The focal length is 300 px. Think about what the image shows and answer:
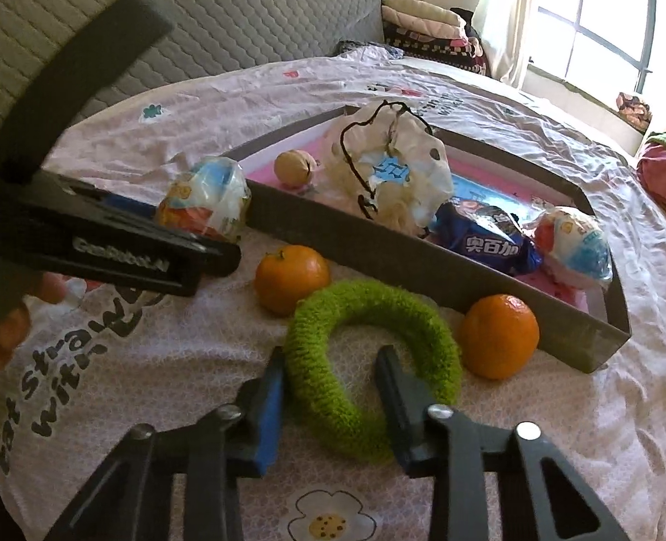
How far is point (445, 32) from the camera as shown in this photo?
4.125ft

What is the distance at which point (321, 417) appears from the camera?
0.093 metres

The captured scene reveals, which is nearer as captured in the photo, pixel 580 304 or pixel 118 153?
pixel 580 304

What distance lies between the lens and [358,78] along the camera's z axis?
0.556 metres

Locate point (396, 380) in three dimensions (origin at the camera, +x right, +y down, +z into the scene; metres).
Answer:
(0.021, 0.036, 0.092)

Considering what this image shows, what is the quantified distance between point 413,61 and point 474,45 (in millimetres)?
612

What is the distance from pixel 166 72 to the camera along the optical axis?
545 mm

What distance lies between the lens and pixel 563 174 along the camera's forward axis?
1.145 feet

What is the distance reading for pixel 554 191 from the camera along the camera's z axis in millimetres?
260

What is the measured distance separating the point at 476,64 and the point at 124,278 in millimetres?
2069

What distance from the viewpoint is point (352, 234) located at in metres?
0.161

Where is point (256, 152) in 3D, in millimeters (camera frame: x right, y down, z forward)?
(-67, -104, 245)

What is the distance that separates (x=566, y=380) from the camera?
119mm

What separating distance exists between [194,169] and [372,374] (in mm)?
149

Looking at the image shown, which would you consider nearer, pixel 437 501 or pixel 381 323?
pixel 437 501

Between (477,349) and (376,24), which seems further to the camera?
(376,24)

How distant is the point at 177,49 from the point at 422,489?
901mm

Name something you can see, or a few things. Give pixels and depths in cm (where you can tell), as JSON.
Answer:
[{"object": "grey cardboard tray", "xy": [388, 249], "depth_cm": 15.5}, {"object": "fuzzy green ring", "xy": [373, 366]}]
